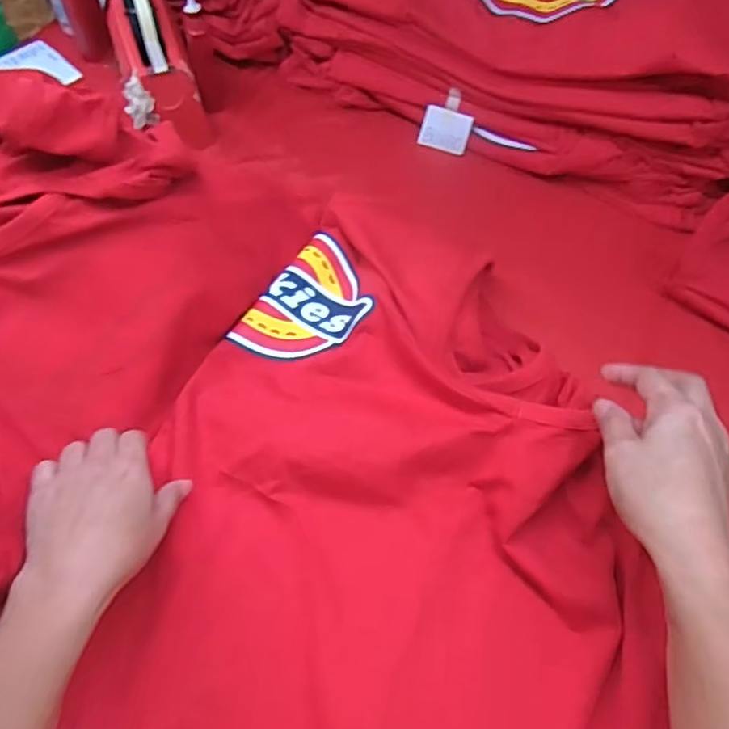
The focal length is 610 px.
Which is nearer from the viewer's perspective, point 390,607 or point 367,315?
point 390,607

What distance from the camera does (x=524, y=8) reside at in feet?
2.09

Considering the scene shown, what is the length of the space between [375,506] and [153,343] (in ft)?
0.73

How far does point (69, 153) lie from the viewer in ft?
1.50

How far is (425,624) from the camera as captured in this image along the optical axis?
0.42 meters

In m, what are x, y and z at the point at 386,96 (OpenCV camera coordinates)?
(0.025, -0.314, 0.711)

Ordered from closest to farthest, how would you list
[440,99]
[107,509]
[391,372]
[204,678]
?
[107,509] → [204,678] → [391,372] → [440,99]

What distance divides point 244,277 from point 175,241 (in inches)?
2.73

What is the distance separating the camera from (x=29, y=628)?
0.986 ft

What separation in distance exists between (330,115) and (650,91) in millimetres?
334

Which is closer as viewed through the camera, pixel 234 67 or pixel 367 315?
pixel 367 315

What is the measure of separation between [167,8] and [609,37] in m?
0.48

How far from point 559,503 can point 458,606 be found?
4.14 inches

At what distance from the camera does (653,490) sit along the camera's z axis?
0.34m

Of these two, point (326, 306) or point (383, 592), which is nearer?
point (383, 592)

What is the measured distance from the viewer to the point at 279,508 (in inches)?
17.90

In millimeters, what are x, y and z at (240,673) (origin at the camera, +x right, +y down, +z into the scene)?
(-84, 207, 402)

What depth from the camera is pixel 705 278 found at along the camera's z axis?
0.59 meters

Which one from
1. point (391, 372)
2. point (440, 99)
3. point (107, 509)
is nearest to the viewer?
point (107, 509)

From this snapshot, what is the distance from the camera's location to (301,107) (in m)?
0.71

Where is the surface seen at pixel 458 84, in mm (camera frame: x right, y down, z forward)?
(102, -306, 668)

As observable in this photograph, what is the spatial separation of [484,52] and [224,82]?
0.32m

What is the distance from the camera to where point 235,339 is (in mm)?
536
